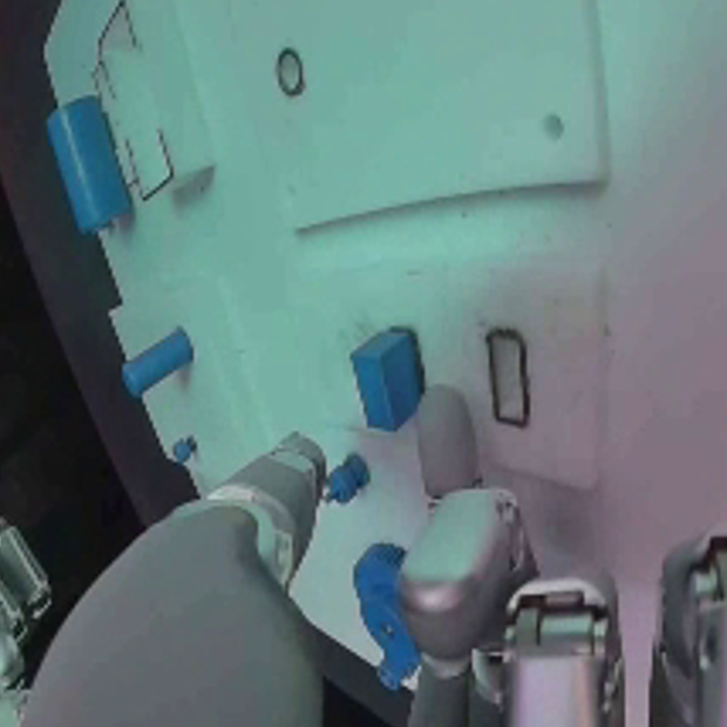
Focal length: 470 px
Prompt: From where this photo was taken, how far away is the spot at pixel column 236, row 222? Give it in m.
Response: 0.201 m.

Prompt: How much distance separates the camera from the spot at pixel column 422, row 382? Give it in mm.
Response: 153 mm.

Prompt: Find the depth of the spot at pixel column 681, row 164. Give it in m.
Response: 0.087 m.

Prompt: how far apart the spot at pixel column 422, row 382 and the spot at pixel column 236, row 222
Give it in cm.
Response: 10.5 cm.

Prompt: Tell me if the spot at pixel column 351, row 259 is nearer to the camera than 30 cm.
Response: Yes.

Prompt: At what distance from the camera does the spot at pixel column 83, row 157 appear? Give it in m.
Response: 0.230 m.

